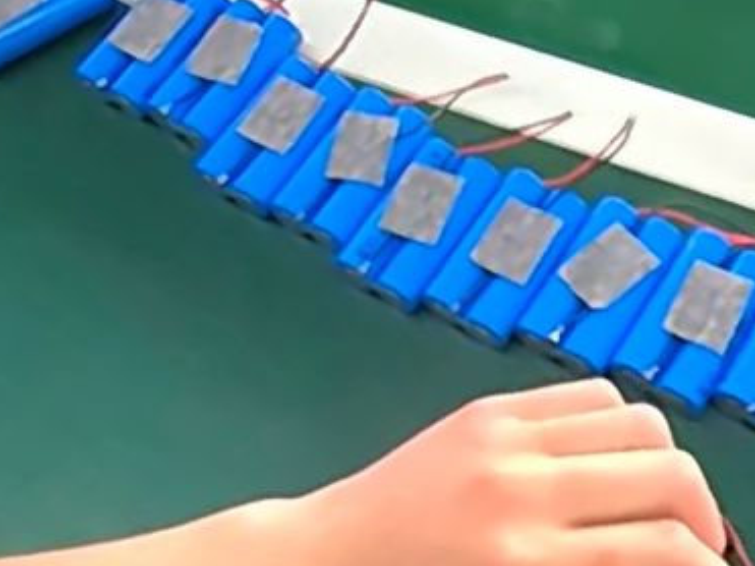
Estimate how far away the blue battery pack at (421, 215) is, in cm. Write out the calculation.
Opposite edges: (469, 156), (377, 294)
True span ~ 6.4 cm
Apparent span = sqrt((469 - 377)**2 + (294 - 156)**2) = 166 px
Focal length ~ 1190 px
Depth = focal length * true span / apparent span = 1190 * 6.4 / 166 = 45.9 cm
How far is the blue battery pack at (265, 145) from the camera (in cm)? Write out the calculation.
Opposite edges: (341, 77), (229, 197)
True span ~ 6.6 cm
Apparent span = sqrt((341 - 229)**2 + (197 - 77)**2) = 164 px
Depth = focal length * true span / apparent span = 1190 * 6.6 / 164 = 47.9 cm
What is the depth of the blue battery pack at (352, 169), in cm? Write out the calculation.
Opposite edges: (407, 106), (308, 235)
True span ~ 6.5 cm
Apparent span = sqrt((407 - 308)**2 + (235 - 106)**2) = 163 px
Depth = focal length * true span / apparent span = 1190 * 6.5 / 163 = 47.5 cm
